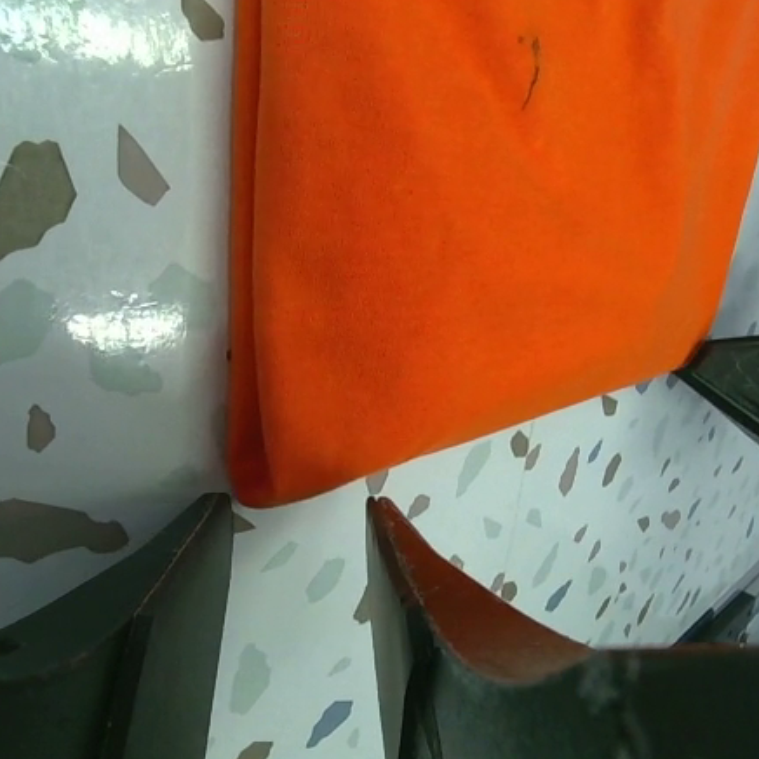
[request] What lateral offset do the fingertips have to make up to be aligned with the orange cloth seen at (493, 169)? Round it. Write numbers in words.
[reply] four centimetres right
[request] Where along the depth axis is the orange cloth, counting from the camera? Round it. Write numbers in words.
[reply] fourteen centimetres
